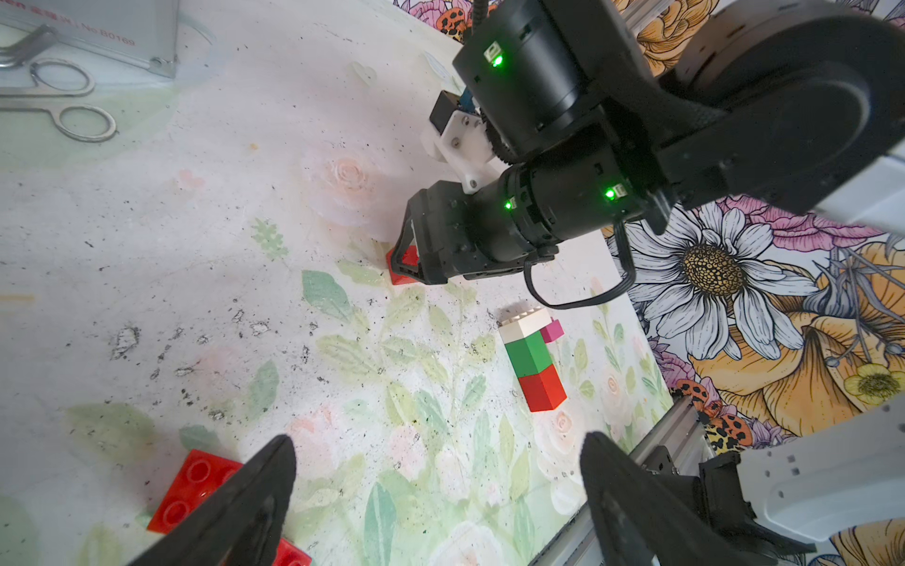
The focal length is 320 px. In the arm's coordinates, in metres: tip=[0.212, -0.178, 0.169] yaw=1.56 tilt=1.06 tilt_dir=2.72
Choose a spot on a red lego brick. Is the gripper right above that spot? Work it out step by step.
Red lego brick: pixel (542, 387)
Where the gripper would land: (299, 446)
Offset right in the picture ≈ 0.238 m
Offset up in the picture ≈ 0.052 m
Picture right, in the arm's axes = (cos(yaw), sin(yaw)) = (cos(1.56), sin(1.56)) = (0.011, 1.000)
Picture up, in the arm's axes = (-sin(yaw), cos(yaw)) = (-1.000, 0.011)
Move = offset right * picture right + offset up * picture up = 0.238 * (0.011, 1.000) + 0.052 * (-1.000, 0.011) = (-0.049, 0.239) m
New position = tip + move = (0.212, -0.178) + (-0.049, 0.239) = (0.163, 0.061) m
Length of the move = sqrt((-0.049)^2 + 0.239^2) = 0.244 m
Lined up (within 0.02 m)? 0.244 >= 0.02, so no
